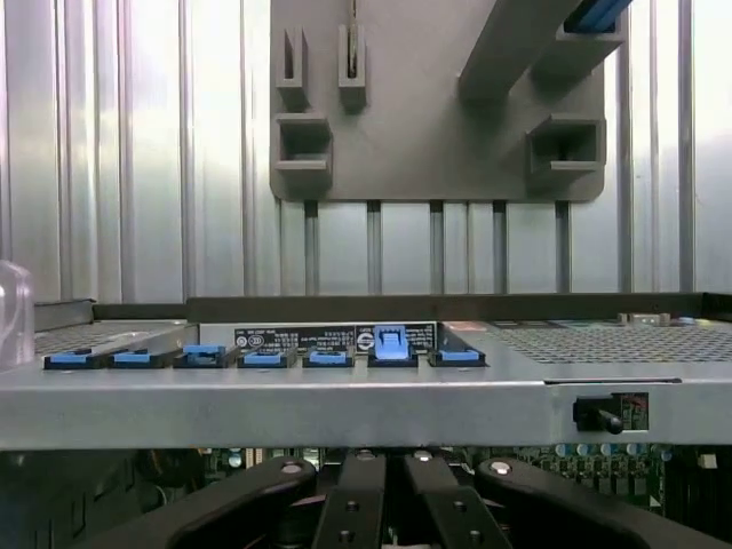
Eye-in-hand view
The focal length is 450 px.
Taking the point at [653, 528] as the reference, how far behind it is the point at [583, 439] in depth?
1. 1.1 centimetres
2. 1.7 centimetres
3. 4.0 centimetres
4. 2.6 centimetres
3. 4.0 centimetres
